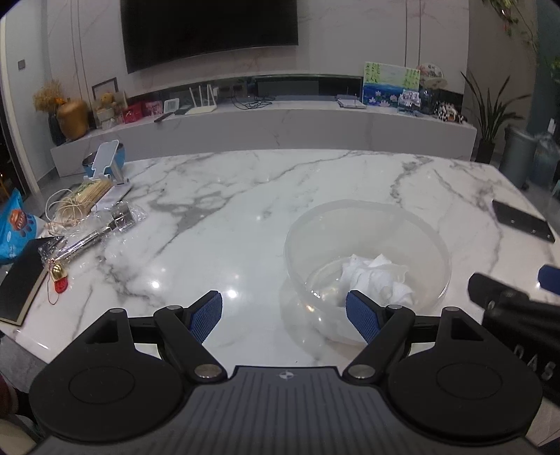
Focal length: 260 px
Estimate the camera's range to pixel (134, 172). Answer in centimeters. 57.7 centimeters
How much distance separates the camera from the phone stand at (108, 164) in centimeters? 43.1 centimeters
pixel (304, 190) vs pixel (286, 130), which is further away pixel (286, 130)
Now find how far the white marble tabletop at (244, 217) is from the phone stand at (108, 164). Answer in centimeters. 32.0 centimeters
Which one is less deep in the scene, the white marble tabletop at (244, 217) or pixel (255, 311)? pixel (255, 311)
